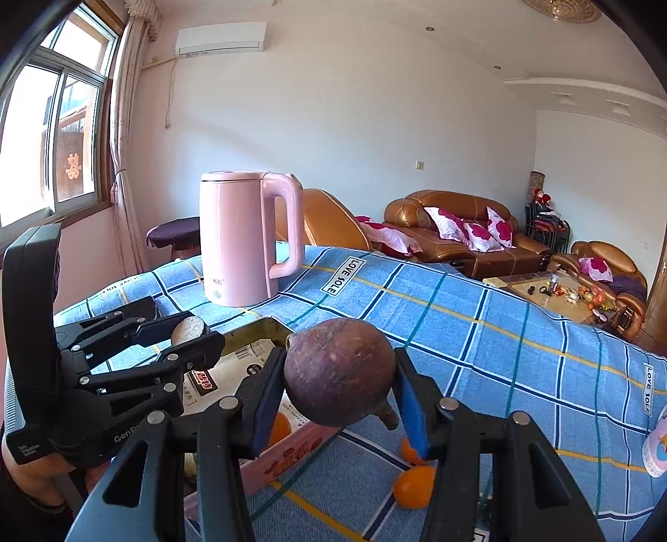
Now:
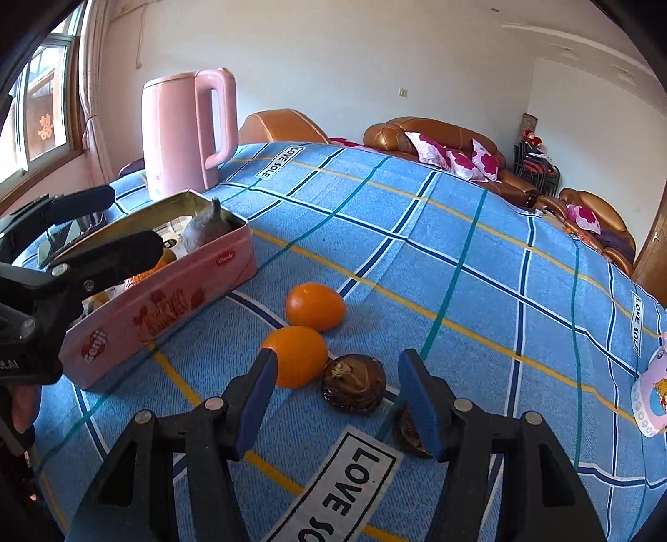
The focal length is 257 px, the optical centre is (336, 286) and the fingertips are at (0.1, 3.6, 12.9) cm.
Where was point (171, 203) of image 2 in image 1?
[251, 327]
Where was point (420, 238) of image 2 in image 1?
[482, 363]
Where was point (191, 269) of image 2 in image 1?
[316, 428]
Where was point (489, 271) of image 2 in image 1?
[533, 383]
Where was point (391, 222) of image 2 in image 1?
[457, 349]
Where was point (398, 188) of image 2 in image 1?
[458, 311]
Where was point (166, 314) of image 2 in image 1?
[291, 461]
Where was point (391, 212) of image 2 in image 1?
[456, 338]
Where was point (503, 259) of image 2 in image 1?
[543, 370]
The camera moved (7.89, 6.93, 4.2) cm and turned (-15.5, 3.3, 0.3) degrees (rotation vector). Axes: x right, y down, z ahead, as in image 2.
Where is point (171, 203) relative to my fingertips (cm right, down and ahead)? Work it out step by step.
In image 1: (251, 327)
Lens distortion: too large to triangulate
Depth ≈ 24.4 cm
Right of the camera ≈ -19.5 cm
Down from the camera ≈ -9.8 cm
Offset = (right, down, depth) − fingertips = (-19.5, -9.8, 24.4) − (0.1, 3.6, 12.9) = (-19.6, -13.4, 11.5) cm
Would the fingertips close on that exact spot? no
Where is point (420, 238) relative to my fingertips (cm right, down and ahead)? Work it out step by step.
In image 1: (482, 363)
Lens distortion: too large to triangulate
Depth ≈ 26.2 cm
Right of the camera ≈ 9.1 cm
Down from the camera ≈ -5.2 cm
Offset = (right, down, depth) − fingertips = (9.1, -5.2, 26.2) − (0.1, 3.6, 12.9) = (9.0, -8.8, 13.3) cm
Would the fingertips close on that exact spot? no
